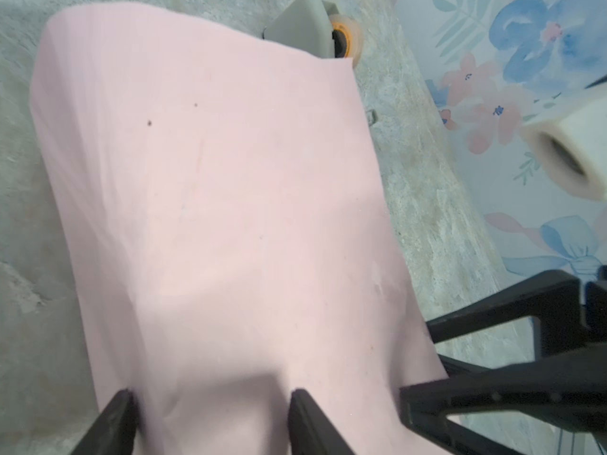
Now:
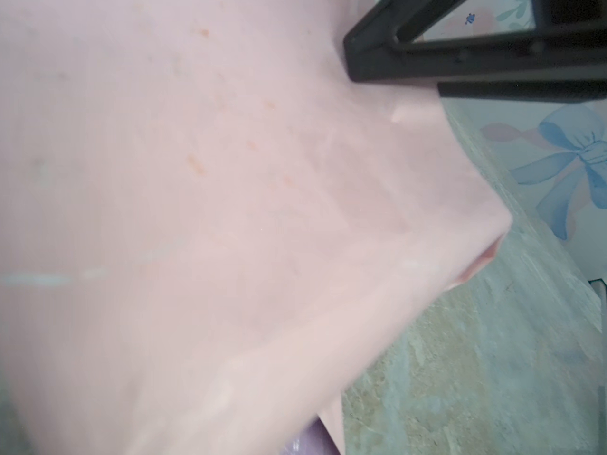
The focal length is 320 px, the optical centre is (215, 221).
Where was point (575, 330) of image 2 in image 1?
[531, 435]
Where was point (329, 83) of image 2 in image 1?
[380, 419]
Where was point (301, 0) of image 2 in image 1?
[367, 330]
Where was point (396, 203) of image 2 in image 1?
out of view
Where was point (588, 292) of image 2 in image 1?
hidden
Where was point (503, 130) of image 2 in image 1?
[507, 221]
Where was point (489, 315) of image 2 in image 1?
hidden
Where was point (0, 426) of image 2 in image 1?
out of view
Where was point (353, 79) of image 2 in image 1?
[396, 394]
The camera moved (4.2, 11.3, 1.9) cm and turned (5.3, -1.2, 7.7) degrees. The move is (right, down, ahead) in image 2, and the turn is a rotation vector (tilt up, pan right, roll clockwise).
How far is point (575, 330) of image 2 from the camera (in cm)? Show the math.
In image 1: (531, 435)
Lens distortion: small, but non-square pixels can throw off triangulation
Estimated depth ≈ 33.1 cm
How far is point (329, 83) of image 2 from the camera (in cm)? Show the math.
In image 1: (380, 419)
Lens distortion: small, but non-square pixels can throw off triangulation
Estimated depth ≈ 9.7 cm
